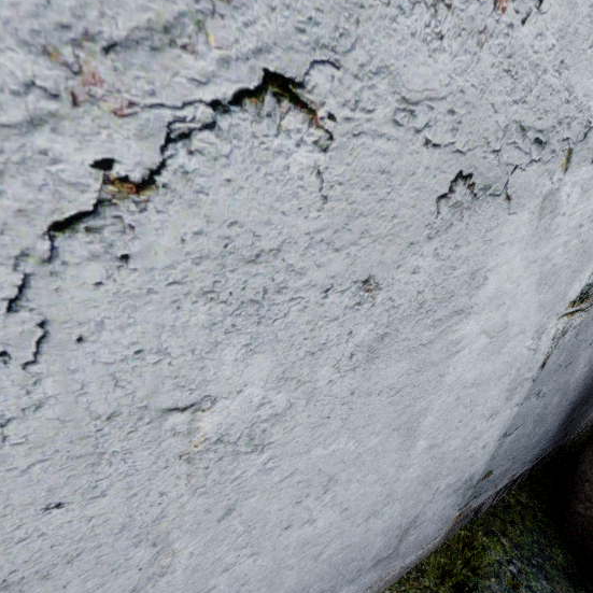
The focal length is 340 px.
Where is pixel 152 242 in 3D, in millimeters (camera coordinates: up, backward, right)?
(156, -993, -410)

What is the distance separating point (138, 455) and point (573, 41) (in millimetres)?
2529

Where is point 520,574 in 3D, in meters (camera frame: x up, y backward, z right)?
(-3.86, -4.82, 3.13)

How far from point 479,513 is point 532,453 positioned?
4.14ft

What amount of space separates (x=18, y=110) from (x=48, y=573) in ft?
5.42

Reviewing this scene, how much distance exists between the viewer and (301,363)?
1570 mm

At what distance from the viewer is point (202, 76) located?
33.7 inches

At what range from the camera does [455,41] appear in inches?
45.7

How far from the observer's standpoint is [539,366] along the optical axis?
3459 mm

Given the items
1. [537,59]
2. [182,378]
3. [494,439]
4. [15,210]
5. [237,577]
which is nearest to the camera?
[15,210]

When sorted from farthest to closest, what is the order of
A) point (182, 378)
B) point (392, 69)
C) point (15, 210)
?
point (182, 378) → point (392, 69) → point (15, 210)

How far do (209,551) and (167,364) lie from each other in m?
1.34

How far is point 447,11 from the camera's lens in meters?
1.09

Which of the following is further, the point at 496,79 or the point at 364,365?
the point at 364,365

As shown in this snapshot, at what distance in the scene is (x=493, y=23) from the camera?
1.20 metres

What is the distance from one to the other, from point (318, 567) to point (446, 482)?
64.0 inches

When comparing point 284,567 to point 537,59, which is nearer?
point 537,59

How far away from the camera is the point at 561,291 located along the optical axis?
9.15 feet

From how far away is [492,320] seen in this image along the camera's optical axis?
2375 mm

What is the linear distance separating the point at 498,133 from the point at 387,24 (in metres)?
0.80

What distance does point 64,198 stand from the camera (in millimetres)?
843

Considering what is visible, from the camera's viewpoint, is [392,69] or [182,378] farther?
[182,378]

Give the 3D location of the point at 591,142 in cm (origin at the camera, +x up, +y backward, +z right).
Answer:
(91, -193, 174)
